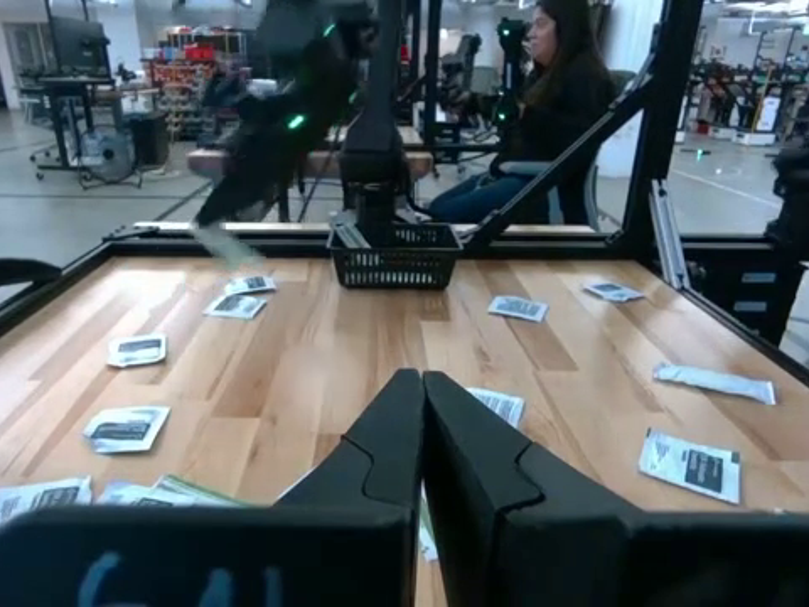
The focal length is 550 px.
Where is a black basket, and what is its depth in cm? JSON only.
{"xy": [410, 258], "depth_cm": 63.3}
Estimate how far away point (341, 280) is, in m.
0.646
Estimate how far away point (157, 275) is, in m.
0.672
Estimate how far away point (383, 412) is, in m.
0.085
